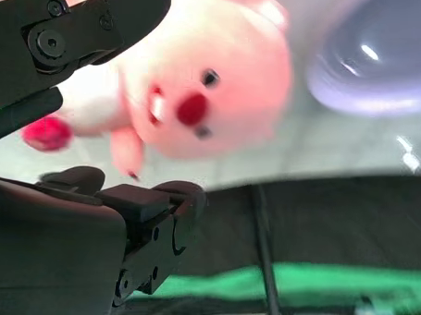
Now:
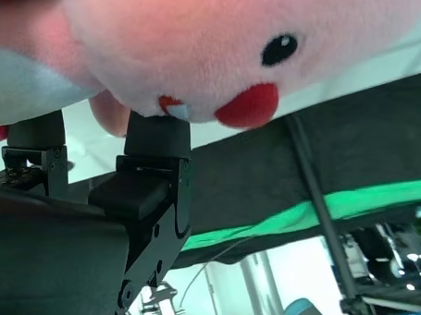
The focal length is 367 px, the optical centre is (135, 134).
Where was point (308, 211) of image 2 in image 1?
[258, 276]
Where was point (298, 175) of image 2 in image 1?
[254, 242]
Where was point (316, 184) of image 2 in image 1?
[268, 252]
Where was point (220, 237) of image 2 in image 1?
[178, 286]
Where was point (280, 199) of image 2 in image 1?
[236, 260]
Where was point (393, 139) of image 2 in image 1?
[337, 229]
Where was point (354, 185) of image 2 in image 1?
[299, 261]
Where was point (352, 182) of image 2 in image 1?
[297, 258]
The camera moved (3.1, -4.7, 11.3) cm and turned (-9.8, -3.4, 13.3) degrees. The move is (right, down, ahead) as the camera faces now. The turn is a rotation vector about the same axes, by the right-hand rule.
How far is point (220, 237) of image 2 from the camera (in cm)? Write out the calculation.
Match in image 1: (178, 286)
Lens distortion: small
With the camera's turn undone = (178, 286) rotated by (9.8, 3.4, -13.3) degrees = (223, 203)
Disparity in y = 203 - 237 = -34 px
Pixels from centre = 203 - 134 = 69 px
Depth = (focal length * move down - pixels from centre * move ahead) / disparity = (367 * (-4.7) - 69 * 11.3) / (-34) = (-1724.9 - 779.7) / (-34) = -2504.6 / (-34) = 73.7 cm
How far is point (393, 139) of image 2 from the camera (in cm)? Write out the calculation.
Match in image 1: (337, 229)
Lens distortion: too large to triangulate
Depth by eye: about 66.7 cm
